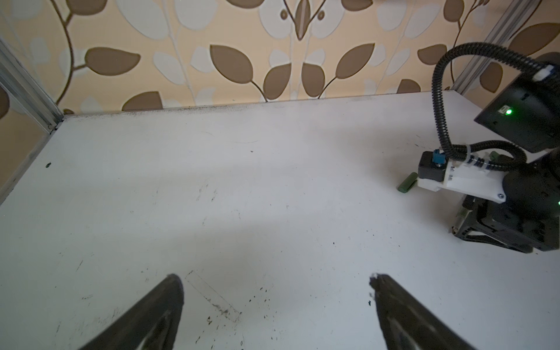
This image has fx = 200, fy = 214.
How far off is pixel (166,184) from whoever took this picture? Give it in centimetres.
34.5
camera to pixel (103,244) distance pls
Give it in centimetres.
27.6
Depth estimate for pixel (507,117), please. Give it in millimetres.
193
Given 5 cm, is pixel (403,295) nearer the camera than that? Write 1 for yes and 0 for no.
0
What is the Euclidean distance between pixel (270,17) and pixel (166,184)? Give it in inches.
15.5
